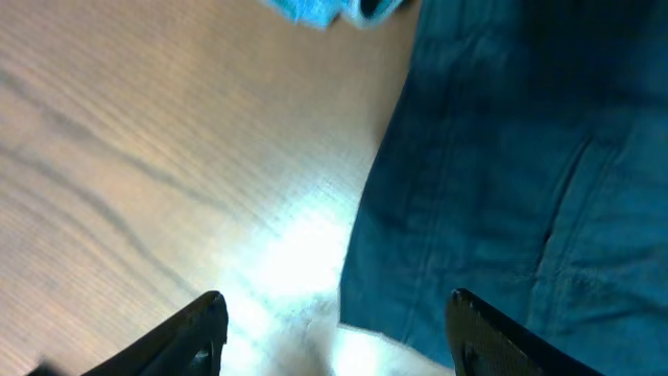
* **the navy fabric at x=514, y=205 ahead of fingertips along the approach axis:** 9 centimeters.
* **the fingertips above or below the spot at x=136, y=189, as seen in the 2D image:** Below.
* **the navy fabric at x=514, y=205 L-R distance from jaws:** Right 10 centimeters.
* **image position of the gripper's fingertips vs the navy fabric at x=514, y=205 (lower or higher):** Lower.
